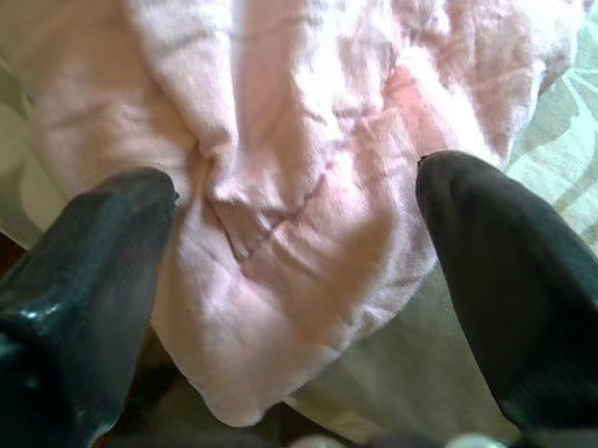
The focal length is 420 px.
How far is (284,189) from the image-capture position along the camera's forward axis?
0.347ft

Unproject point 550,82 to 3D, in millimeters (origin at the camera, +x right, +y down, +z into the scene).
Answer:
(80, -45, 133)

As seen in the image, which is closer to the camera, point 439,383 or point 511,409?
point 511,409

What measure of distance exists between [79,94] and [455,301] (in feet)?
0.336

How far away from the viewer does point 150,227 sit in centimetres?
7.9

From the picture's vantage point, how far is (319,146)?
0.106m

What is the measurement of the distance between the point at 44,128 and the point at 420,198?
102 millimetres

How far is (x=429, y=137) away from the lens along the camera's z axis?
116mm

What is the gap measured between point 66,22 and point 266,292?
8.5 centimetres

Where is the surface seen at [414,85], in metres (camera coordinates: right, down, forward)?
(0.032, -0.038, 0.115)

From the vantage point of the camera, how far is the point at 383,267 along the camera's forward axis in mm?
113

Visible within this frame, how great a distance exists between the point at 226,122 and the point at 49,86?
5.0 centimetres

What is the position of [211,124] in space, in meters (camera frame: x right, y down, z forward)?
(-0.021, -0.024, 0.101)

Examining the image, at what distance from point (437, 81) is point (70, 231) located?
101mm

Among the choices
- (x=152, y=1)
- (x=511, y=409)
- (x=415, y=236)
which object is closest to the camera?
(x=511, y=409)

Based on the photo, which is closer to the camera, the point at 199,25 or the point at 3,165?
the point at 199,25

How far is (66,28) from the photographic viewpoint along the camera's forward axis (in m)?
0.103

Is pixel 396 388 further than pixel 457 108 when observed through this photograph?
Yes

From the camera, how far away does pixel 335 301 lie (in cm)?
11.3

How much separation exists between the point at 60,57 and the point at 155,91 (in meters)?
0.028

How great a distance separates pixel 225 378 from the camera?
0.113 meters

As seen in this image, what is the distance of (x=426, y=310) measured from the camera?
0.412 ft

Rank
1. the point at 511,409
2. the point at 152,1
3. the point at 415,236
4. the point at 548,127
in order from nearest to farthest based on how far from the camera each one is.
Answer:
1. the point at 511,409
2. the point at 152,1
3. the point at 415,236
4. the point at 548,127
